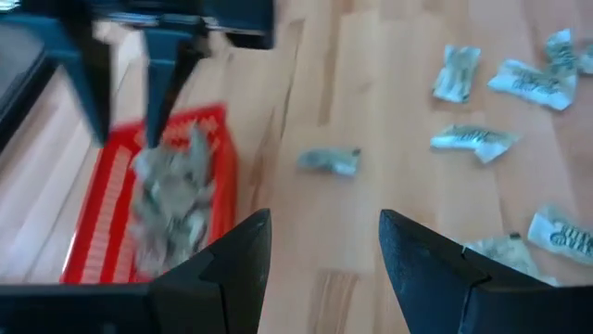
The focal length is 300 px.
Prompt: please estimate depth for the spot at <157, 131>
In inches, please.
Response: 7.6 inches.

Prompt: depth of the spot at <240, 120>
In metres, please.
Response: 0.305 metres.

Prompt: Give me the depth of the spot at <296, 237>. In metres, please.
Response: 0.236 metres.

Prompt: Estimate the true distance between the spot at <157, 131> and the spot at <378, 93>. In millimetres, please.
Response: 194 millimetres.

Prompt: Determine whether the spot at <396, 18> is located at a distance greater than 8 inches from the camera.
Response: Yes.

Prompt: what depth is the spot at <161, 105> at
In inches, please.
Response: 7.3 inches.

